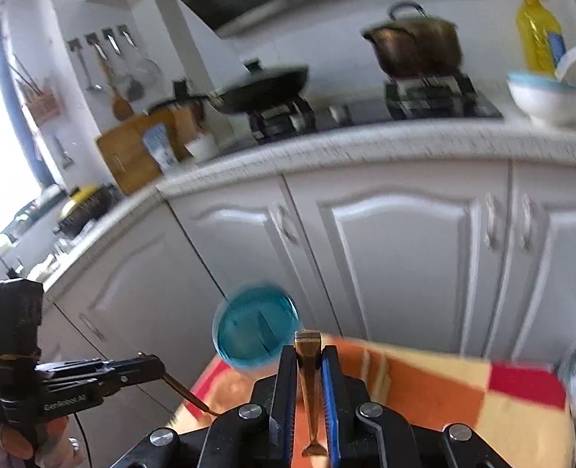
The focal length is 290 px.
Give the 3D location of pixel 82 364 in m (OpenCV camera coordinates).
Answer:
(-0.156, 0.088, 0.157)

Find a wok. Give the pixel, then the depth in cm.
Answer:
(266, 88), 70.5 cm

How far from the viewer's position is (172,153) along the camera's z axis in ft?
3.494

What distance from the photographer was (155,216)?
818mm

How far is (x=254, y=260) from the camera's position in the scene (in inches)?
32.36

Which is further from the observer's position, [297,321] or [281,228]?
[281,228]

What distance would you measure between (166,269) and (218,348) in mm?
587

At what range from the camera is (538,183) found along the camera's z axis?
0.337 metres

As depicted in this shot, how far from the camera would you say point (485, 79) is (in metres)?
0.659

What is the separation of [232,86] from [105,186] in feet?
2.271

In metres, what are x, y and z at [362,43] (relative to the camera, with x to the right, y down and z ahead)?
(0.240, -0.670, 0.810)

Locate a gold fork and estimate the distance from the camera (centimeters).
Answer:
(310, 385), 10.9 centimeters

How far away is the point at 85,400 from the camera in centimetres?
13.1

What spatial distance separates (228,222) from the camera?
2.546ft

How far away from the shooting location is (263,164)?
0.578 m

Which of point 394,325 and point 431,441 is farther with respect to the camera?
point 394,325

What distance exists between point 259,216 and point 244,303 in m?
0.332

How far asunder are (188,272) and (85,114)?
2.624ft

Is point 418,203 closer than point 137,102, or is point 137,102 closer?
point 418,203
